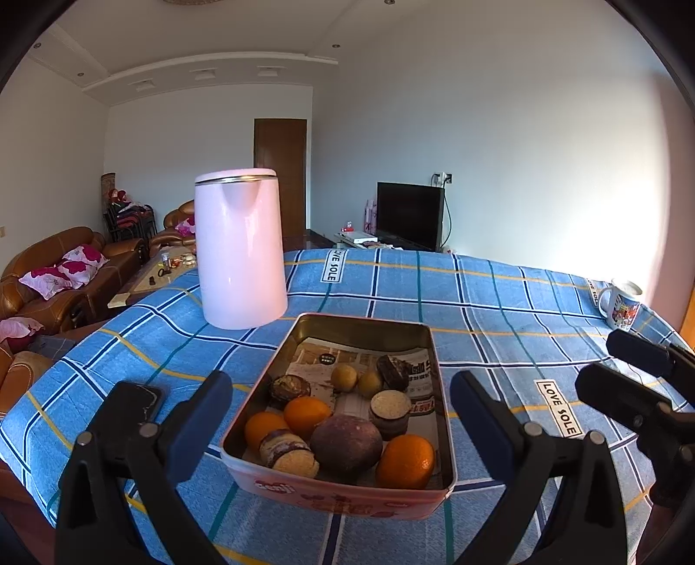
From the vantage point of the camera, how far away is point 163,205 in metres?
3.230

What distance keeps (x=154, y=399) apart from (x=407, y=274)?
1.411 feet

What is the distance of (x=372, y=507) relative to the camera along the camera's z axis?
12.4cm

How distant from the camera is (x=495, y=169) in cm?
124.7

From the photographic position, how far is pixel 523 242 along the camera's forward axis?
3.957 ft

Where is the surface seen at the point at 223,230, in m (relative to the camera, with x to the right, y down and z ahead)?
(-0.145, -0.084, 0.303)

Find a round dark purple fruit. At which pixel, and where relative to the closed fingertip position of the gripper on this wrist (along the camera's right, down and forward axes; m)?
(346, 441), offset (0.005, 0.056, 0.019)

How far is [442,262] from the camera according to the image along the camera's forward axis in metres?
0.482

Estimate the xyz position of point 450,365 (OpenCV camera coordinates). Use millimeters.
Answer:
(130, 80, 286)

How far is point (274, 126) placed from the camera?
356.8 centimetres

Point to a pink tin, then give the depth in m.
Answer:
(339,500), 0.125 m

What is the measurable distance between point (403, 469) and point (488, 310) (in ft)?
1.183

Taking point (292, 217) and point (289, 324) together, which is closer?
point (289, 324)

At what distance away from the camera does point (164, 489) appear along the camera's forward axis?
0.127 ft

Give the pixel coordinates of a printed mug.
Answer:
(621,304)

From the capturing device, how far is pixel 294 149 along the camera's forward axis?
12.711ft

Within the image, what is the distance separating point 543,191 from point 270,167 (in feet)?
12.783

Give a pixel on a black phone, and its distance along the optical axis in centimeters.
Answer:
[139,402], 19.3 centimeters

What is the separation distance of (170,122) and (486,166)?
13.777 feet

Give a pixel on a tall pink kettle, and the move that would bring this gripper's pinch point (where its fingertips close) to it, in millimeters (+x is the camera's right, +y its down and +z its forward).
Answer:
(241,248), offset (-125, -97, 188)

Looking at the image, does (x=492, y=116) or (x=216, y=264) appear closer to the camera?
(x=216, y=264)

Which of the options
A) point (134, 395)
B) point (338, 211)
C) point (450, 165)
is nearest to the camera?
point (134, 395)
